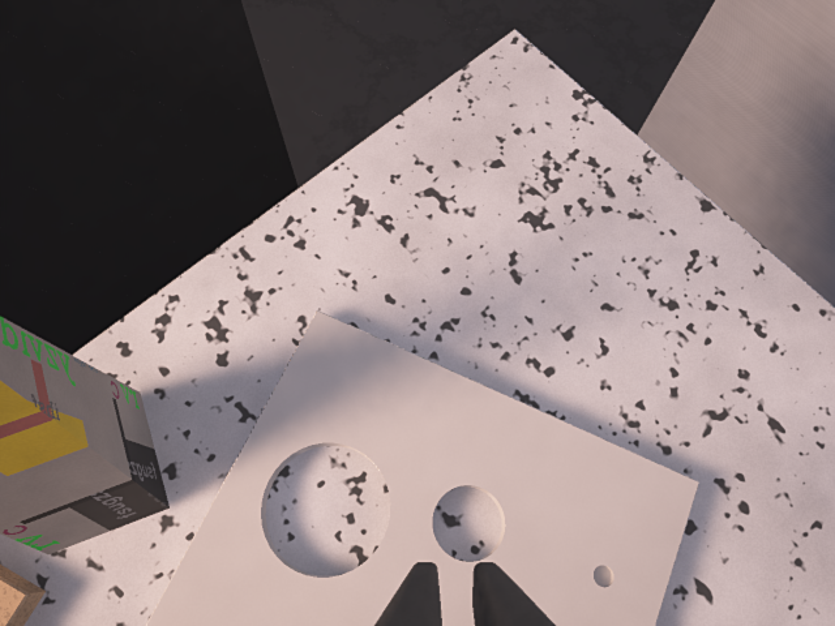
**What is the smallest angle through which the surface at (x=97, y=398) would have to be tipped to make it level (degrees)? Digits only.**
90

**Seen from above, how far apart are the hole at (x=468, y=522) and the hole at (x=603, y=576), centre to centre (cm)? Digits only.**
5

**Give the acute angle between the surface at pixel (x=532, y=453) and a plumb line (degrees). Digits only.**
90

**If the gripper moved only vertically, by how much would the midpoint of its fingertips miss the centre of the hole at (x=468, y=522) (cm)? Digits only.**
2

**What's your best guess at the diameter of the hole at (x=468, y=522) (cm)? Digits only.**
3

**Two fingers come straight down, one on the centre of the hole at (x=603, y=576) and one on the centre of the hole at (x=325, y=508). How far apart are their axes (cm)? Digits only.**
11

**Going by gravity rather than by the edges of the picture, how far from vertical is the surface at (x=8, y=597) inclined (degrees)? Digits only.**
90

